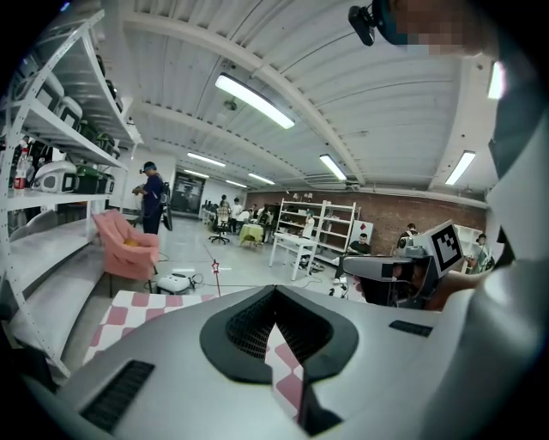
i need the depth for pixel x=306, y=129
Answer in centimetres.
Somewhere near 215.6 centimetres.
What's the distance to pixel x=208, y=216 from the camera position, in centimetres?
Close to 523.3 centimetres.
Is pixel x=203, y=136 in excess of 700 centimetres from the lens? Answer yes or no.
No.
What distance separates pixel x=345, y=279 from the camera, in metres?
Its depth is about 1.659 metres.
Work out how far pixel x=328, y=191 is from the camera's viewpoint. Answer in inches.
The camera is 172.7 inches from pixel x=328, y=191.
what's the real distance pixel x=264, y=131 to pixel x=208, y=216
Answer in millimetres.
About 4180 millimetres.
